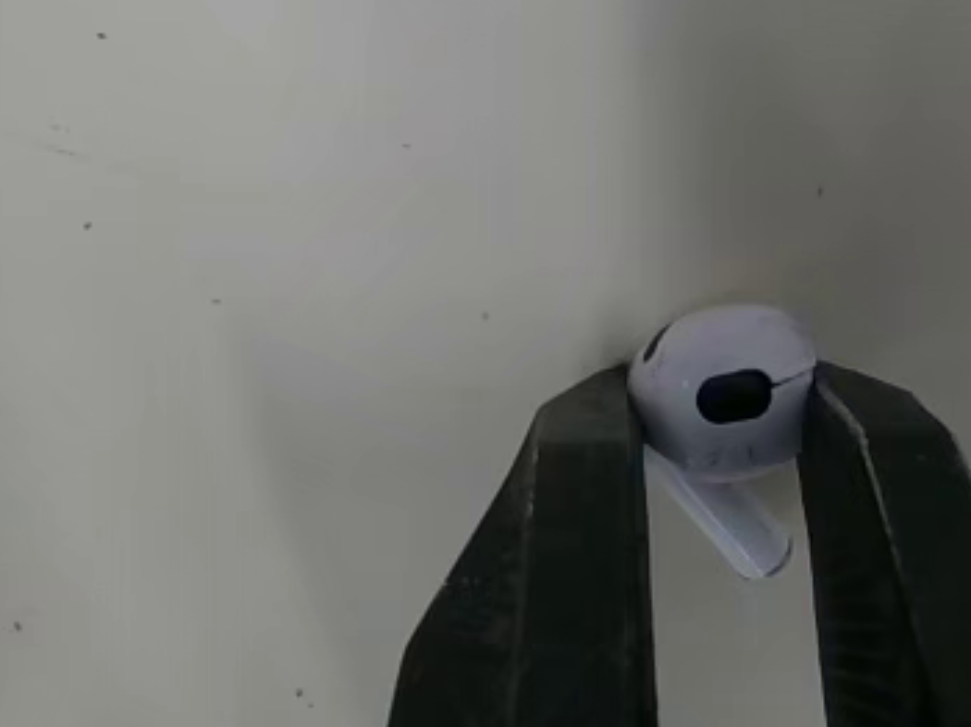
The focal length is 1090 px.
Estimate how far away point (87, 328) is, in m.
0.100
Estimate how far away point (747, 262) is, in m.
0.099
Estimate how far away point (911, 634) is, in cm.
6.5
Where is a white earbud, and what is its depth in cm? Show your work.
Pixel: (719, 384)
Edges: (701, 525), (730, 307)
Size in pixels = √((730 − 701)² + (525 − 307)²) = 220 px
Actual size ≈ 2.0 cm
Depth = focal length × actual size ÷ size in pixels = 1090 × 2.0 ÷ 220 = 9.9 cm
